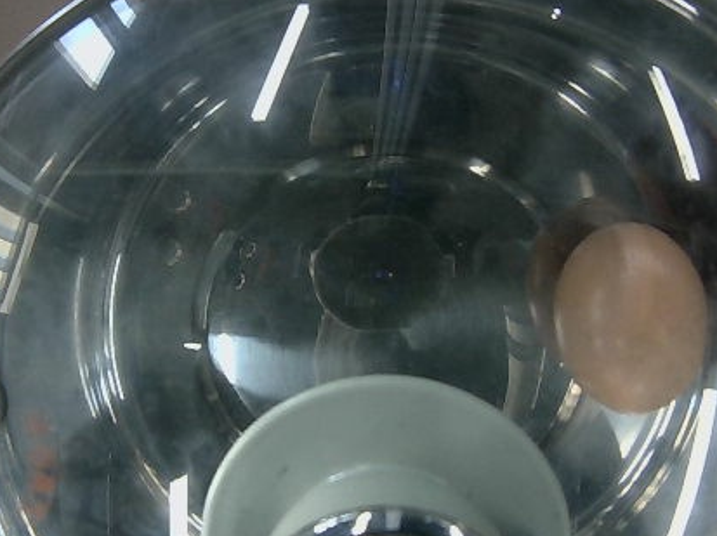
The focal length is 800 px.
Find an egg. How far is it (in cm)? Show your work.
Position in the image: (629, 299)
Edge pixels: (631, 222), (631, 411)
Size in pixels = 411 - 222 = 189 px
Real size ~ 5.5 cm
Depth = focal length * real size / size in pixels = 800 * 5.5 / 189 = 23.3 cm
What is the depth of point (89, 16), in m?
0.171
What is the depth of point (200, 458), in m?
0.233
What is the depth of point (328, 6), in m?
0.191
